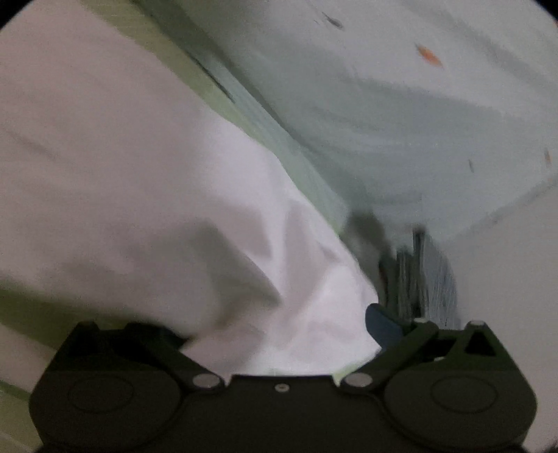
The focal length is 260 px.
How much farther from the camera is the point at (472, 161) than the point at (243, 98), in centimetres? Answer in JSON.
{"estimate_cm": 8.3}

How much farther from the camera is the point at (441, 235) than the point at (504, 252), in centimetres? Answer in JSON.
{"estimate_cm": 17.4}

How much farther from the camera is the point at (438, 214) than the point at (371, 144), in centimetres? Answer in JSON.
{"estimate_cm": 15.9}

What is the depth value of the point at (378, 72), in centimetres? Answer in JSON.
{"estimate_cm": 37.5}

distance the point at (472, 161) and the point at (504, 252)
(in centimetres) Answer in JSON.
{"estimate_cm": 29.7}

